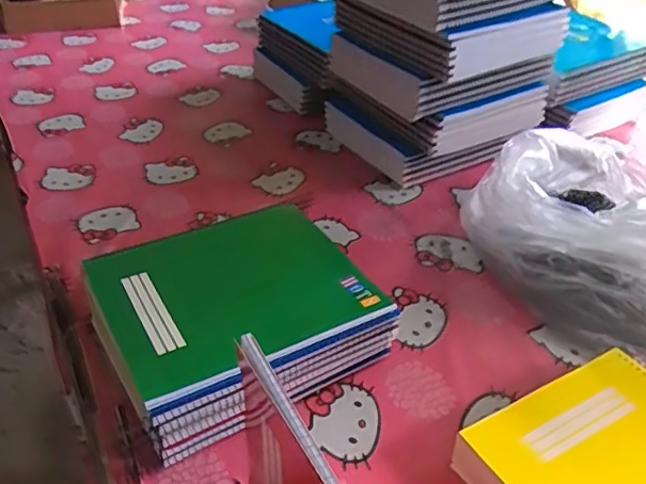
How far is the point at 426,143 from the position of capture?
845mm

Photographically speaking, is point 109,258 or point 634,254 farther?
point 634,254

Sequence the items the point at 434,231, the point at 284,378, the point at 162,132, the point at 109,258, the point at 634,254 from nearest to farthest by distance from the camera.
the point at 284,378 → the point at 109,258 → the point at 634,254 → the point at 434,231 → the point at 162,132

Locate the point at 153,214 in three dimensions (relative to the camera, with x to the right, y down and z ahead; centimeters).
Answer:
(-23.5, -3.8, 80.7)

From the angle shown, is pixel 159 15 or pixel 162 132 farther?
pixel 159 15

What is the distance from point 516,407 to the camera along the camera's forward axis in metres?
0.554

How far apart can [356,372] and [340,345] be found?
0.194ft

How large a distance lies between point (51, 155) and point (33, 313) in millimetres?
1067

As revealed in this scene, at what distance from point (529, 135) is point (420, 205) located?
0.612 ft

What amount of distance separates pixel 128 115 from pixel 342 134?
38.1cm

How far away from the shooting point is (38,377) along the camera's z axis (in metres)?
1.643

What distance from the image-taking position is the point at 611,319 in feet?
2.165

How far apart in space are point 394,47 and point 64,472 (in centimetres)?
138.5

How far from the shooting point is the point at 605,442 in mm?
537

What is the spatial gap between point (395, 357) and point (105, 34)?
3.606 feet

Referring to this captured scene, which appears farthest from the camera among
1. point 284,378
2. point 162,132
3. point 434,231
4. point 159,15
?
point 159,15

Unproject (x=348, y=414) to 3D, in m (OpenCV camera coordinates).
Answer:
(0.023, 0.163, 0.578)

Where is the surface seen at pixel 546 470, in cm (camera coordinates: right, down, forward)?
(17.8, 18.4, 51.3)

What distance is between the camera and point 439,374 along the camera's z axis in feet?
2.039

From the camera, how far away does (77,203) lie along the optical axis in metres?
0.837

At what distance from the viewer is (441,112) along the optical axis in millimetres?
824

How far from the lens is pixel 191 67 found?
121.3 cm

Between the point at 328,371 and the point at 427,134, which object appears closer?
the point at 328,371
